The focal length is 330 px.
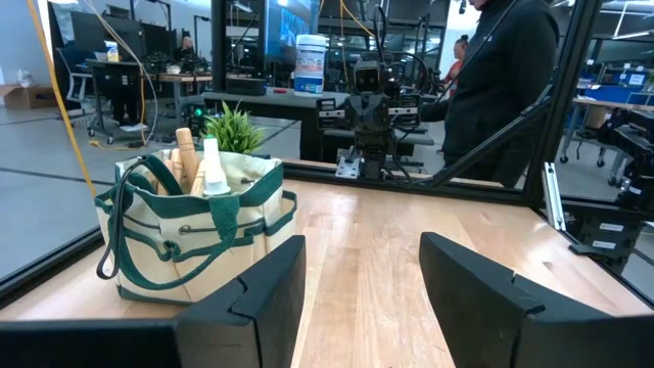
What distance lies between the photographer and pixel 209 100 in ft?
3.637

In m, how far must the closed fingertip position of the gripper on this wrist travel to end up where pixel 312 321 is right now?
0.265

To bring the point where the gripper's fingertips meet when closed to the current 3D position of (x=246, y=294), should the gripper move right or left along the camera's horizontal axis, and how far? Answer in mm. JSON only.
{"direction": "left", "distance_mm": 27}

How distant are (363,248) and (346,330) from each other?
175 mm

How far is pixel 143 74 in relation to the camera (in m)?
4.102

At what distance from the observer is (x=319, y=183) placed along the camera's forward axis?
765 mm

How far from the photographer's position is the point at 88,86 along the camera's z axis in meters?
4.598

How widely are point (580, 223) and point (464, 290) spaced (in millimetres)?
828

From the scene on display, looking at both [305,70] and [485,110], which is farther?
[305,70]

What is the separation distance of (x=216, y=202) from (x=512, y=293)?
0.247 meters

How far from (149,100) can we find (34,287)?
476.7 cm

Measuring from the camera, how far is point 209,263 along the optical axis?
0.284 m

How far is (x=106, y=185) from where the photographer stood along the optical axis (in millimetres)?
2794

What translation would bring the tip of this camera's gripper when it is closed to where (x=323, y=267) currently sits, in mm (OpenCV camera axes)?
(-18, 88, 332)

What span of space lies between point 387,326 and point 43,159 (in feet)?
13.630

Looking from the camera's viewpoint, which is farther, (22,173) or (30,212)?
(22,173)

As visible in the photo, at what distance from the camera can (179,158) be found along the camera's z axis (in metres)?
0.400

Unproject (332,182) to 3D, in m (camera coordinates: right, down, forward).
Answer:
(0.007, -0.011, 0.764)

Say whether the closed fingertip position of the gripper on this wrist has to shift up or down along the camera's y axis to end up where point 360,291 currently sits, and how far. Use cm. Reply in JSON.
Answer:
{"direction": "down", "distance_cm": 10.7}

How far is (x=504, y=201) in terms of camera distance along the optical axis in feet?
2.412

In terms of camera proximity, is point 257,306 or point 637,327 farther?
point 257,306

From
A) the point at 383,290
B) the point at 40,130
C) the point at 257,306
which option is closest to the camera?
the point at 257,306

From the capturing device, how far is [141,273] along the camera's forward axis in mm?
296

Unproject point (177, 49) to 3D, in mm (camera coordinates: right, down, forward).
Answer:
(-2166, -1959, 4667)

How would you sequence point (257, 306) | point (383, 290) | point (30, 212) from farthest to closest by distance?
point (30, 212), point (383, 290), point (257, 306)

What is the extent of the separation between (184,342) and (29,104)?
23.286 feet

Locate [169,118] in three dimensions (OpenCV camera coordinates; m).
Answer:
(-2.284, -0.986, 4.683)
